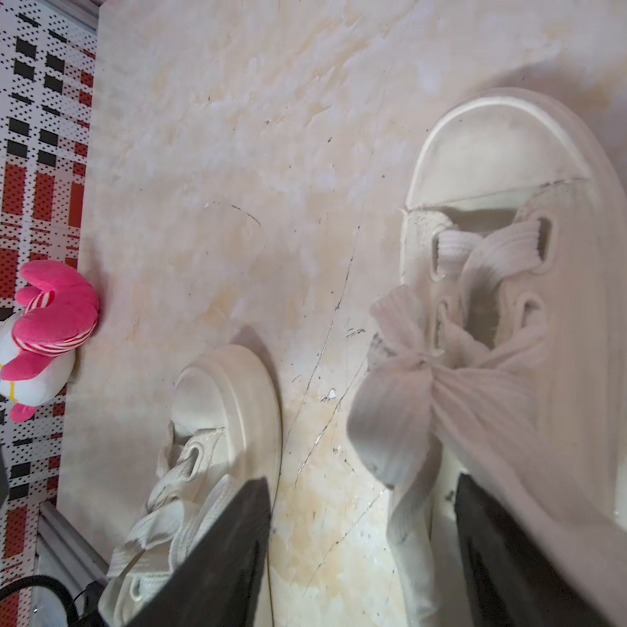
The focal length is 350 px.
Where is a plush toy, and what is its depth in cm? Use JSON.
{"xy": [39, 336], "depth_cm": 40.1}
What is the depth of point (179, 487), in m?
0.231
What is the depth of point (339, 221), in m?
0.251
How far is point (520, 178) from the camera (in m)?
0.141
